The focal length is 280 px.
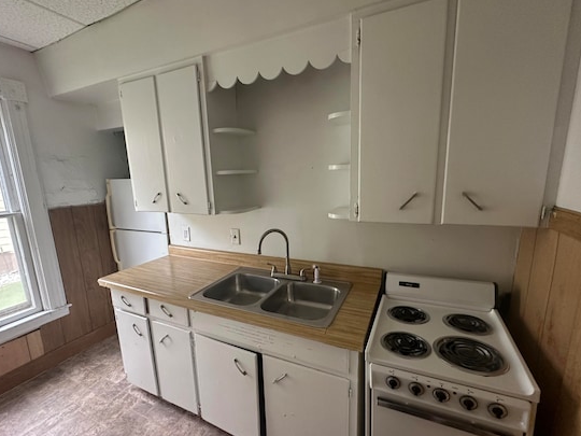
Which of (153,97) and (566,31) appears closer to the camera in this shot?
(566,31)

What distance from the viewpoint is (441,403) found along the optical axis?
0.97m

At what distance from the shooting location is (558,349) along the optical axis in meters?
0.99

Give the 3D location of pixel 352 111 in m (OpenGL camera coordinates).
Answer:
(0.27, 0.47, -1.27)

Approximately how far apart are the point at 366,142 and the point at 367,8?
0.53 m

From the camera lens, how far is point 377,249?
1640mm

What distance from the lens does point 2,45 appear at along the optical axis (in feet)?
6.44

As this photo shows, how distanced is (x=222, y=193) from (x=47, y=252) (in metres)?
1.70

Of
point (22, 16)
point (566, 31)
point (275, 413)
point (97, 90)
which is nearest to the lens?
point (566, 31)

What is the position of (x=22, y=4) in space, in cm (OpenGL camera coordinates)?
(-152, 120, -155)

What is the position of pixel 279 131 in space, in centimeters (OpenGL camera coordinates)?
(-8, 54, -179)

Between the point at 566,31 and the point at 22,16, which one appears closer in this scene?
the point at 566,31

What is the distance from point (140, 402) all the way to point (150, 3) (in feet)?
8.33

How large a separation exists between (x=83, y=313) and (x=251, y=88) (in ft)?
8.16

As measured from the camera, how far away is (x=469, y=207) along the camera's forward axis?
3.77 ft

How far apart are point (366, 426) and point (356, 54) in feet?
5.14

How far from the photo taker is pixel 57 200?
2271mm

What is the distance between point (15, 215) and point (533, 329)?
3.30m

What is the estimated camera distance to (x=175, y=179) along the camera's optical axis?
1739 millimetres

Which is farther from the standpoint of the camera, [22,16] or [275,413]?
[22,16]

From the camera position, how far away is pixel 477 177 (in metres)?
1.13

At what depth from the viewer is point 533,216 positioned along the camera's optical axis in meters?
1.09

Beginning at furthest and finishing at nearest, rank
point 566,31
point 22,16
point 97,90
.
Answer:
1. point 97,90
2. point 22,16
3. point 566,31
